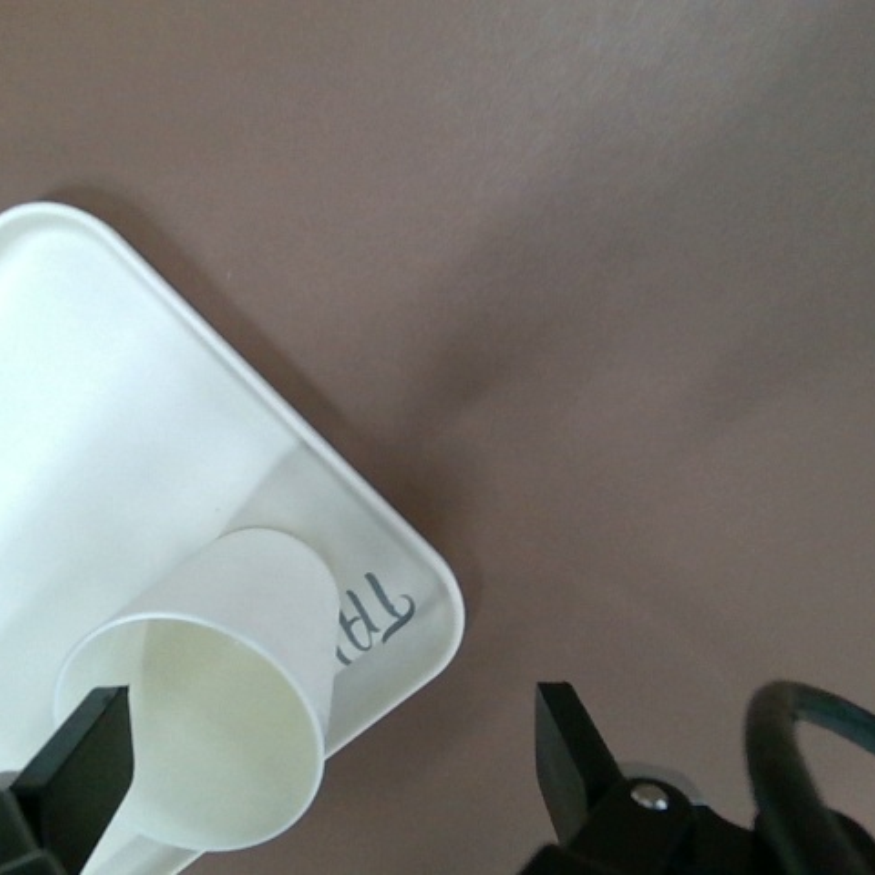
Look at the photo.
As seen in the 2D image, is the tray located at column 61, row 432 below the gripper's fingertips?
no
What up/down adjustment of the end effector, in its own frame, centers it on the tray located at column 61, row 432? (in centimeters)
up by 5.0 cm
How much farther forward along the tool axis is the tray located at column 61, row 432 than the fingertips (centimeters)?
11.0 cm
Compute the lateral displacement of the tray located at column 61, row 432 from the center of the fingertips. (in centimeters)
left by 10.9 cm
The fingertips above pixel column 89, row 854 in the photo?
yes
